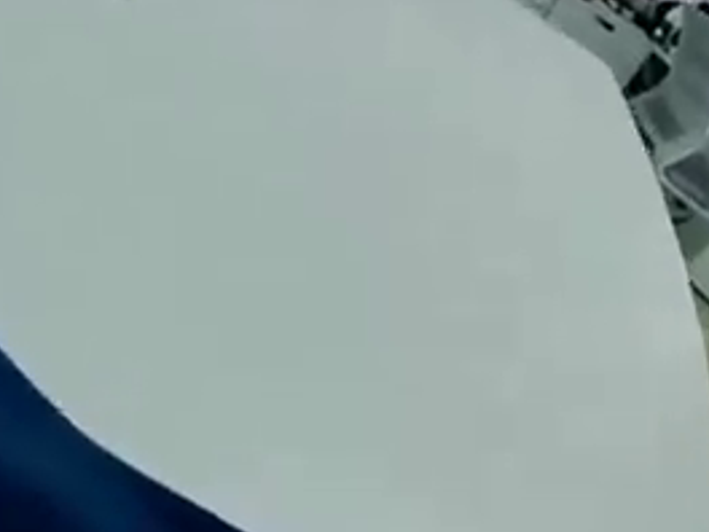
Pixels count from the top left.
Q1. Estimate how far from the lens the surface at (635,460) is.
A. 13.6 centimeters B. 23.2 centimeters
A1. B.

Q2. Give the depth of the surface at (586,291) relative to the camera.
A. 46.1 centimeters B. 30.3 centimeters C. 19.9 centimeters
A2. B.

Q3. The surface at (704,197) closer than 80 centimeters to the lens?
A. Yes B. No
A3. B.

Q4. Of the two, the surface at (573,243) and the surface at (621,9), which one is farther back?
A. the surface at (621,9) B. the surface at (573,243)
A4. A.

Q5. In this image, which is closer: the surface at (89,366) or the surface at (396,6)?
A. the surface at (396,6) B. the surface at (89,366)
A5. B.

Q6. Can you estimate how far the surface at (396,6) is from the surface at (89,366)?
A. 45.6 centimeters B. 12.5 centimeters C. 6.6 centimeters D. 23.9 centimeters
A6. A.

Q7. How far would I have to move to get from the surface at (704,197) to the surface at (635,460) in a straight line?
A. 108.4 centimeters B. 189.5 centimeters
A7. B.

